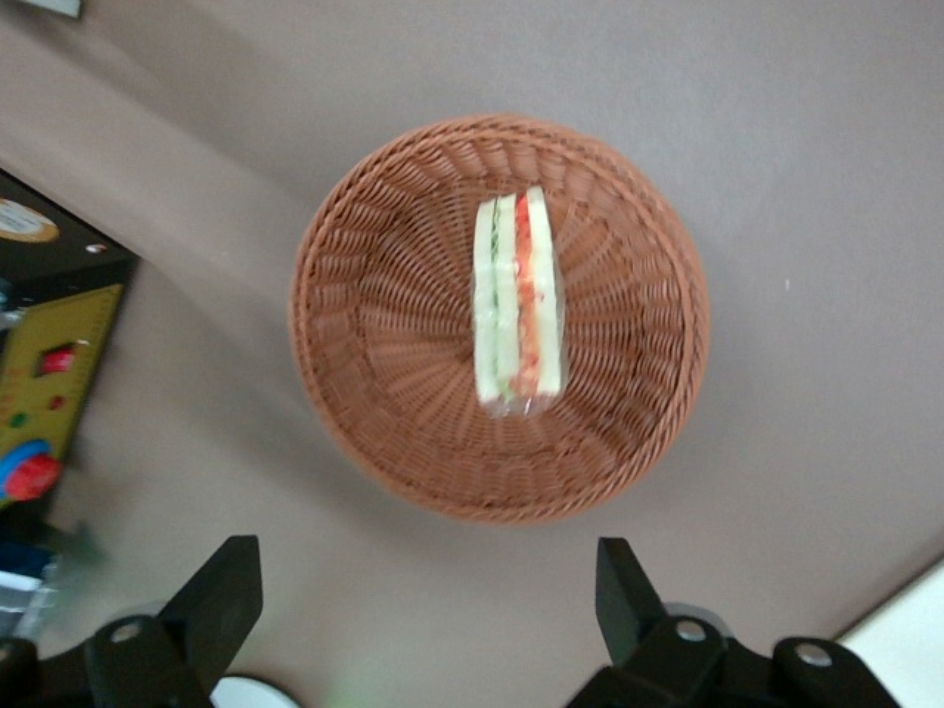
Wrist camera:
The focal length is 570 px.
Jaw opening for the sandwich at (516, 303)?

5.5 centimeters.

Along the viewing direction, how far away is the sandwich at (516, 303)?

34.1 centimeters.

